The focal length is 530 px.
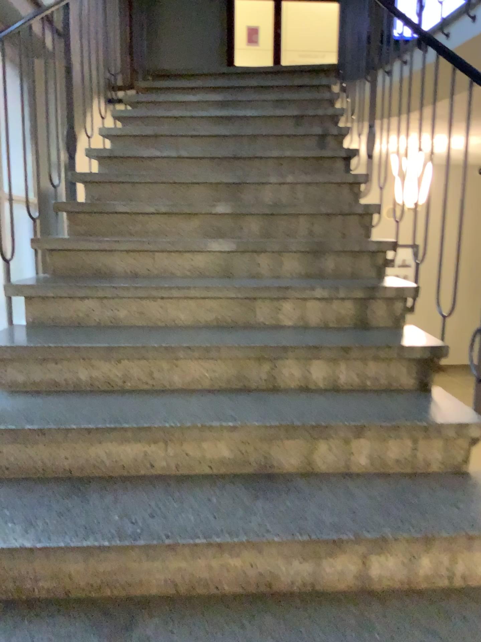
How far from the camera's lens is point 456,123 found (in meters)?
1.81

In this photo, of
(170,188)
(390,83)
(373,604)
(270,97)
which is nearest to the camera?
(373,604)

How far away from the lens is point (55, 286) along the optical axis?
6.93ft

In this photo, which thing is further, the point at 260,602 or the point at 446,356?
the point at 446,356

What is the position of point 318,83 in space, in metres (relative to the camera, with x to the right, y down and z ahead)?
(0.64, -1.88, 4.31)

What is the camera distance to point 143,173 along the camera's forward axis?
297 cm

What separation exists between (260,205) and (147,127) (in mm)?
1199

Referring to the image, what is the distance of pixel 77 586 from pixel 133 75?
13.6 ft

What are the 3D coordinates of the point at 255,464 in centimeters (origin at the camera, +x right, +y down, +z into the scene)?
(5, 45, 158)

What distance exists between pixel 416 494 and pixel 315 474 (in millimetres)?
287

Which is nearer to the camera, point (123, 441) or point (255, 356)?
point (123, 441)

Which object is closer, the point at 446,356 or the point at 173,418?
the point at 173,418

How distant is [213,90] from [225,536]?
3.73 m

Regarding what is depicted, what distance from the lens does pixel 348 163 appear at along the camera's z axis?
9.92 ft

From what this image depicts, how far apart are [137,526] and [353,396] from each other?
813 millimetres

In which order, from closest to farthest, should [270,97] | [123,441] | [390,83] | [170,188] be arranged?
[123,441], [390,83], [170,188], [270,97]

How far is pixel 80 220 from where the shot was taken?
2633 mm

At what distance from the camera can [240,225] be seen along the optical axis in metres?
2.62

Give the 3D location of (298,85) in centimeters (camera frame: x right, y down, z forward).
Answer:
(47, -185, 428)

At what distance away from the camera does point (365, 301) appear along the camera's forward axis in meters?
2.07

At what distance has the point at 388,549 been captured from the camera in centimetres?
129

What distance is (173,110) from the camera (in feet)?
12.3

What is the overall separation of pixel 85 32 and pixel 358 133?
171 cm
